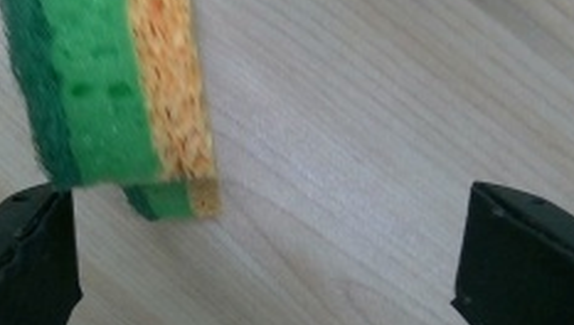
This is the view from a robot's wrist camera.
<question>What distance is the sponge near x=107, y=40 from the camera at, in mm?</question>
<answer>72 millimetres</answer>
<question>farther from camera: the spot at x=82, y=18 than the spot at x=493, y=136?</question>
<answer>no</answer>
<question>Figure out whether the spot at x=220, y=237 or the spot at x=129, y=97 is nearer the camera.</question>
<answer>the spot at x=129, y=97</answer>
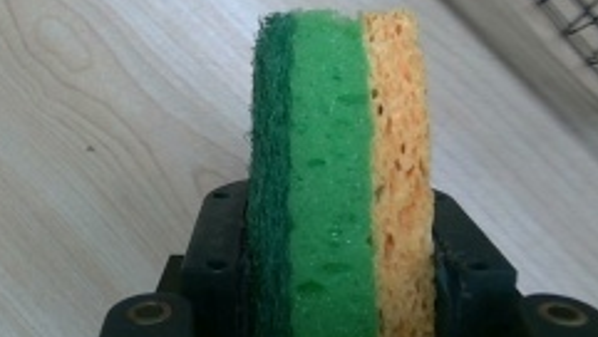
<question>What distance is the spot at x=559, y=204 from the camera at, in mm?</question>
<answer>187 millimetres</answer>
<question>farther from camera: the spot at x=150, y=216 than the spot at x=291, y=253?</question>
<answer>yes</answer>
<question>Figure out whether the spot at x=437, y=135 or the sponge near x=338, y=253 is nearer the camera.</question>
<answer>the sponge near x=338, y=253</answer>
